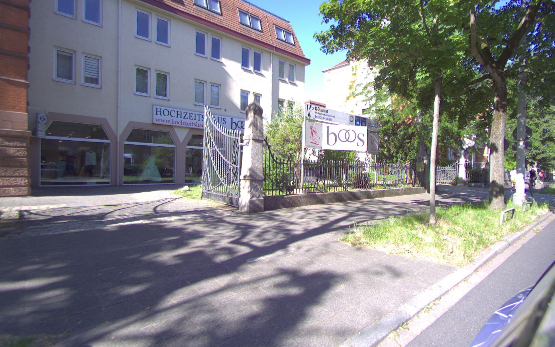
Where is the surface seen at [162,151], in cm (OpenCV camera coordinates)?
(-925, -149, 2390)

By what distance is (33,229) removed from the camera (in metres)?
5.08

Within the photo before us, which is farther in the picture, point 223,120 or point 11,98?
point 223,120

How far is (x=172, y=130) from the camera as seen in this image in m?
17.2

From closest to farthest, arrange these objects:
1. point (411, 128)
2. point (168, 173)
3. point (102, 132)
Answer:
point (102, 132) < point (411, 128) < point (168, 173)

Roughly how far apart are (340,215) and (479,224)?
319 centimetres

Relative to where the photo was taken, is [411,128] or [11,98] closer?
[11,98]

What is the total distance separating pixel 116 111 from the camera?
1530 centimetres

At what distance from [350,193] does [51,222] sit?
885 centimetres

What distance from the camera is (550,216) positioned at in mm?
9549

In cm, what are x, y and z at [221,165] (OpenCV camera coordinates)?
(-165, -14, 905)

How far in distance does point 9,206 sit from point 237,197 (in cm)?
595

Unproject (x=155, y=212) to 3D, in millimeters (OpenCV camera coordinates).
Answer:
(-2913, 1000, 7079)

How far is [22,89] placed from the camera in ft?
36.6

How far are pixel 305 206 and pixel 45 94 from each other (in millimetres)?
13286

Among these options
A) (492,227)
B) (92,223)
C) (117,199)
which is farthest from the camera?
(117,199)

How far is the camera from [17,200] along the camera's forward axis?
27.7 ft

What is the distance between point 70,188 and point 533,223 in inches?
654

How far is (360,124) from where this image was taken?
13576 mm

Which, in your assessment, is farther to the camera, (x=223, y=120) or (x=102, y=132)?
(x=223, y=120)

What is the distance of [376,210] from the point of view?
28.3ft

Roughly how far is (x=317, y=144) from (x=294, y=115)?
1663 mm

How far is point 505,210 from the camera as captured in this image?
28.5 feet
